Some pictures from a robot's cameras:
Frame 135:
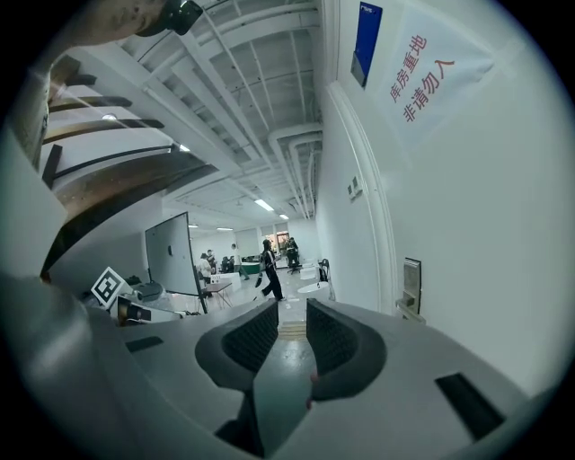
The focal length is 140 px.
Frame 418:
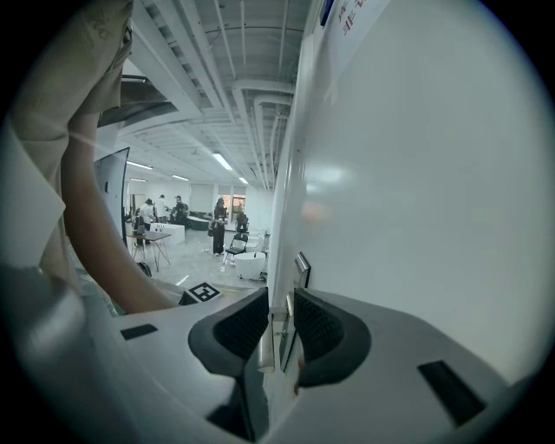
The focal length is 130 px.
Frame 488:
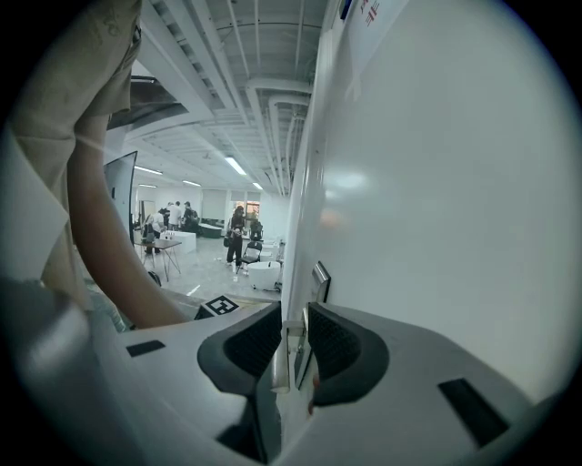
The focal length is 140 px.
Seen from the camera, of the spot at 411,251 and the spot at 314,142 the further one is the spot at 314,142.
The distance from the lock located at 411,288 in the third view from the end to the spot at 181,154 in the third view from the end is 189.9 centimetres.
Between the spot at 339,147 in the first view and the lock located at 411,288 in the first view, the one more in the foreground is the lock located at 411,288 in the first view.
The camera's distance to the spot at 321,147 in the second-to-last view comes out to 18.9 centimetres.
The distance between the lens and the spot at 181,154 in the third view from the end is 104.3 centimetres.
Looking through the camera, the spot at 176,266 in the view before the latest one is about 252.4 centimetres away.
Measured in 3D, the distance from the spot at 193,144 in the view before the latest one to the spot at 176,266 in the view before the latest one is 277.6 centimetres.
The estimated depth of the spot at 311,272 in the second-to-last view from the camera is 18.9 centimetres.
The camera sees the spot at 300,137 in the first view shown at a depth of 120.8 centimetres.
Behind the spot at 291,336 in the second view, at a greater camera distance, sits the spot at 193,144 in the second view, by 200.3 centimetres.
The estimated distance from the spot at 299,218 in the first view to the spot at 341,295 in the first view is 329.7 centimetres.
